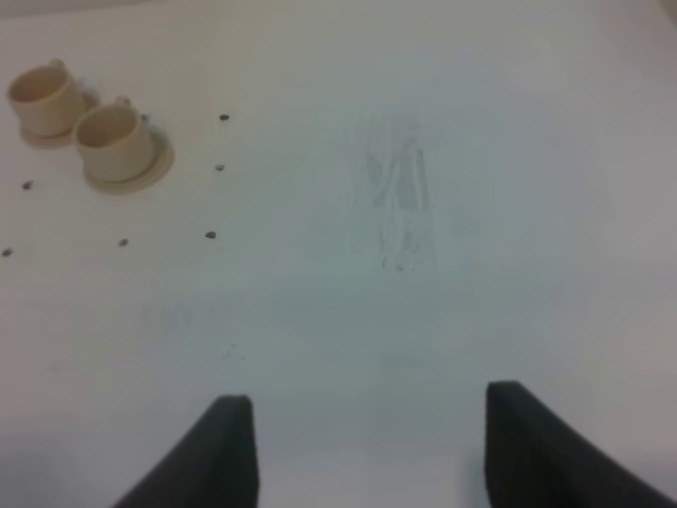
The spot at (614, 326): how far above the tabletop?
~0.0 cm.
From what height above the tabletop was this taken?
~36.4 cm.
